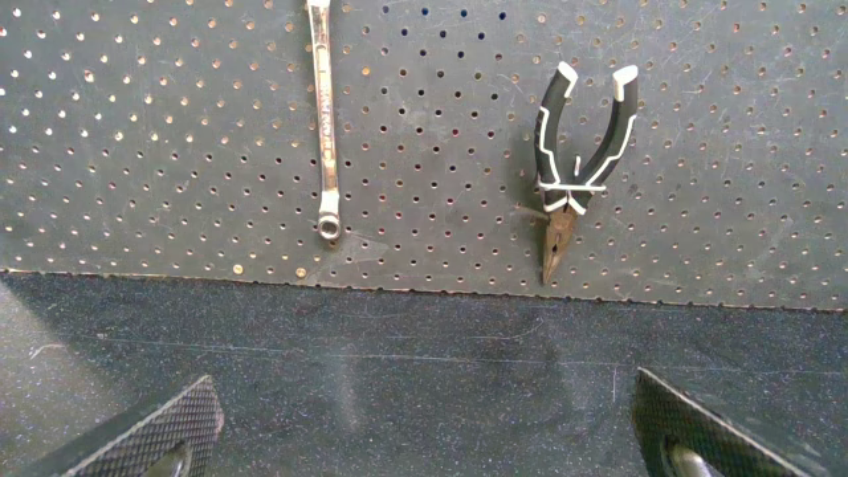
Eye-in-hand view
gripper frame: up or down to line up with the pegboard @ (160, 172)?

down

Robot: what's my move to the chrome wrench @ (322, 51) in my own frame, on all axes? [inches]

left by 3.1, up by 2.3, forward by 9.4

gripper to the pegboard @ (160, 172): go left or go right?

left

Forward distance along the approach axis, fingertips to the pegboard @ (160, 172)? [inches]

9.2

